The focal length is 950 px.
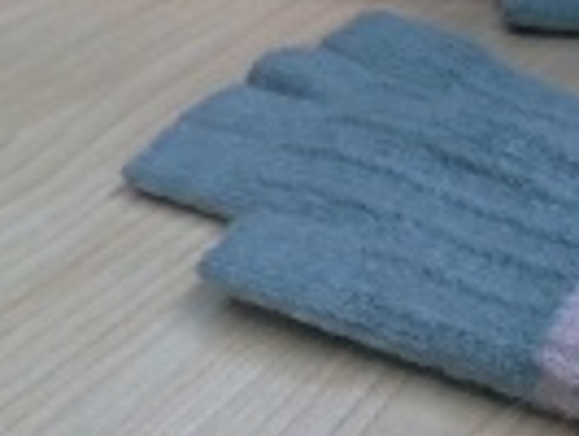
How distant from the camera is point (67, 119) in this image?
0.808ft

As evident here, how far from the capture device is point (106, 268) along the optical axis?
19.7 cm

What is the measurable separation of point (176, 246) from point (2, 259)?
0.038m

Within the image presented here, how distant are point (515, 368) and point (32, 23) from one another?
19.5cm

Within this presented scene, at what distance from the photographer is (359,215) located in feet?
0.635

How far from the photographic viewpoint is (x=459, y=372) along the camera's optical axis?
0.168m

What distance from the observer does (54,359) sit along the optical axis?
0.576 ft

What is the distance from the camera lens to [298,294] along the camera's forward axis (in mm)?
176

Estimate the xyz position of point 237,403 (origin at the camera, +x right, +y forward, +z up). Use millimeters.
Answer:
(-10, 168, -33)

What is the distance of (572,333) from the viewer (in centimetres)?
16.3

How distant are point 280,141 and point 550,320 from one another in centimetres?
7.8

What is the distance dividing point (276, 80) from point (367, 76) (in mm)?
23

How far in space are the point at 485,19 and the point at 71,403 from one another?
7.26 inches

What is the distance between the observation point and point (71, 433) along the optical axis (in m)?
0.161

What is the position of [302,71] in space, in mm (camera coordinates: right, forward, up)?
(3, 240, 36)

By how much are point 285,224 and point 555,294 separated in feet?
0.173

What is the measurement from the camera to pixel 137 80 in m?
0.264

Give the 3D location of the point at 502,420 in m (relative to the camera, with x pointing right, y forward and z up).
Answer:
(0.037, 0.166, -0.035)
